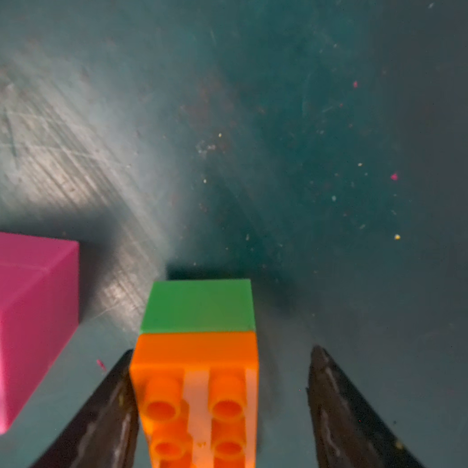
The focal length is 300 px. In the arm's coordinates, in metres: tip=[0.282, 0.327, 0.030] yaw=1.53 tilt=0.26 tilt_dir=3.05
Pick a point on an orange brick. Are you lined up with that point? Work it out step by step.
Orange brick: pixel (195, 398)
Where the gripper would land: (214, 371)
Error right in the picture ≈ -0.005 m
Error up in the picture ≈ 0.008 m, after correcting for the viewing angle (in raw pixels, the point is below the landing spot)
Picture right, in the arm's axes = (cos(yaw), sin(yaw)) = (cos(1.53), sin(1.53)) = (0.041, 0.999)
Picture up, in the arm's axes = (-sin(yaw), cos(yaw)) = (-0.999, 0.041)
Move = error right × picture right + error up × picture up = -0.005 × (0.041, 0.999) + 0.008 × (-0.999, 0.041) = (-0.008, -0.005) m
New position = tip + move = (0.282, 0.327) + (-0.008, -0.005) = (0.274, 0.322) m
Distance to move = √((-0.008)² + (-0.005)²) = 0.009 m
Lined up (within 0.02 m)? 0.009 < 0.02, so yes
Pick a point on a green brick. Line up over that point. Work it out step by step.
Green brick: pixel (200, 305)
Where the gripper would land: (214, 371)
Error right in the picture ≈ -0.004 m
Error up in the picture ≈ 0.023 m
Picture right, in the arm's axes = (cos(yaw), sin(yaw)) = (cos(1.53), sin(1.53)) = (0.041, 0.999)
Picture up, in the arm's axes = (-sin(yaw), cos(yaw)) = (-0.999, 0.041)
Move = error right × picture right + error up × picture up = -0.004 × (0.041, 0.999) + 0.023 × (-0.999, 0.041) = (-0.023, -0.003) m
New position = tip + move = (0.282, 0.327) + (-0.023, -0.003) = (0.259, 0.324) m
Distance to move = √((-0.023)² + (-0.003)²) = 0.023 m
Already lined up (within 0.02 m)? 0.023 ≥ 0.02, so no
